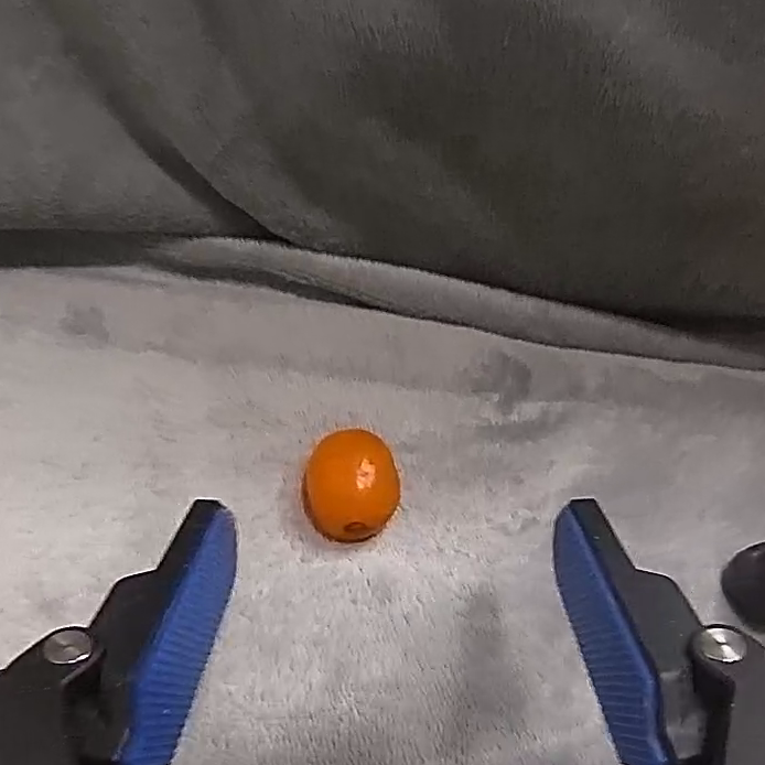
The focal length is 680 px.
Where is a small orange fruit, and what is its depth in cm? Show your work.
Position in the image: (351, 473)
Edge pixels: (351, 429), (351, 541)
Span in pixels = 541 - 429 = 112 px
Actual span: about 2.8 cm
Depth = focal length * actual span / span in pixels = 680 * 2.8 / 112 = 17.0 cm
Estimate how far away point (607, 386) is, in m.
0.22
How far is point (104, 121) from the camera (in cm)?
18.4
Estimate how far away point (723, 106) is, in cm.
16.7
